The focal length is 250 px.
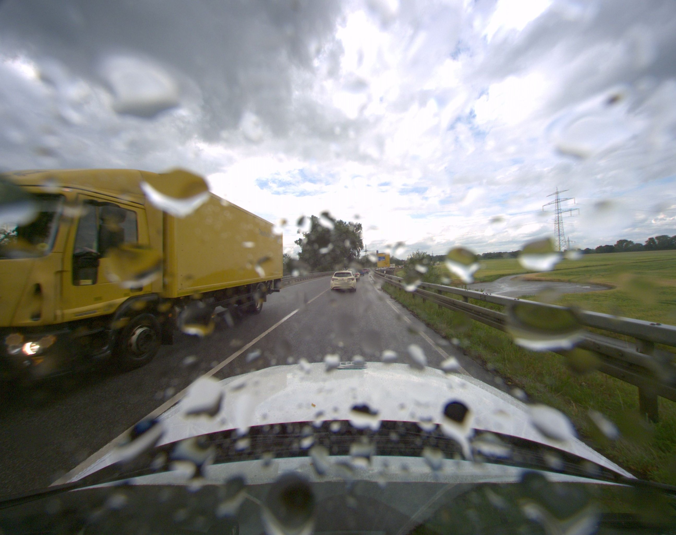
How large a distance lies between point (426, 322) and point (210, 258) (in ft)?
19.0

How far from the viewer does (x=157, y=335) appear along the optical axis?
4414 mm

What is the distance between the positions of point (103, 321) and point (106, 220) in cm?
164

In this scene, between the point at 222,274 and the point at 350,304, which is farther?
the point at 350,304

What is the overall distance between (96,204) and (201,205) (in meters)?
1.68

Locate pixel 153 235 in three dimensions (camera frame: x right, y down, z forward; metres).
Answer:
(-3.71, -0.59, 4.95)

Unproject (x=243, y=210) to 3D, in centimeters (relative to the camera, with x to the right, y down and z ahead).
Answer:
(-291, -160, 740)

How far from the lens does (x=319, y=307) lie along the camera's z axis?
401 inches

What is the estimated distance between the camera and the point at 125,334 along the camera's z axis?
387 centimetres

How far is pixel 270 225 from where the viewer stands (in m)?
9.80

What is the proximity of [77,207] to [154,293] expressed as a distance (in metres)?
1.76

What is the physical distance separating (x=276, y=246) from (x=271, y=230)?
0.96 m

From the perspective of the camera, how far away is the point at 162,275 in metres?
4.61

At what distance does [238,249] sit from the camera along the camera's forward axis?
7.13m

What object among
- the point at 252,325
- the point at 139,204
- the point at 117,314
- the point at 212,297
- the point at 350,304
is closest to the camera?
the point at 117,314

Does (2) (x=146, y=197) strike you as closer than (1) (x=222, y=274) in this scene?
Yes

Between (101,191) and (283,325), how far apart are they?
15.6ft

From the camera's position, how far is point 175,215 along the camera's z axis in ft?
16.5

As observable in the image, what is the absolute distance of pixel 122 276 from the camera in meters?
3.86

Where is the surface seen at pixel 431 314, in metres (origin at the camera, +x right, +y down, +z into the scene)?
(2.69, 1.46, 7.67)

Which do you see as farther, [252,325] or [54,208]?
[252,325]

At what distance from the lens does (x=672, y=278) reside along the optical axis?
4431cm

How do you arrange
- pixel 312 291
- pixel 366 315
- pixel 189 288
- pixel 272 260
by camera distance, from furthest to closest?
pixel 312 291, pixel 272 260, pixel 366 315, pixel 189 288
